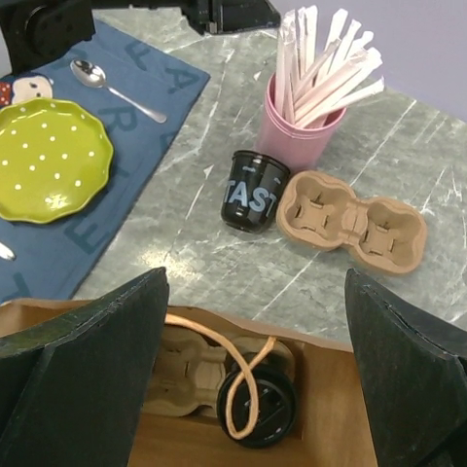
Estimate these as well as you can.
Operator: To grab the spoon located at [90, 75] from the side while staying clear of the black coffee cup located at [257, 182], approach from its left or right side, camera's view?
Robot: left
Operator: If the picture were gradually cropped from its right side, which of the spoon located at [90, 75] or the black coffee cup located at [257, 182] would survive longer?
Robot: the spoon
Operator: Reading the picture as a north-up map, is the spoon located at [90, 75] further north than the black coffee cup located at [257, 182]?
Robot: yes
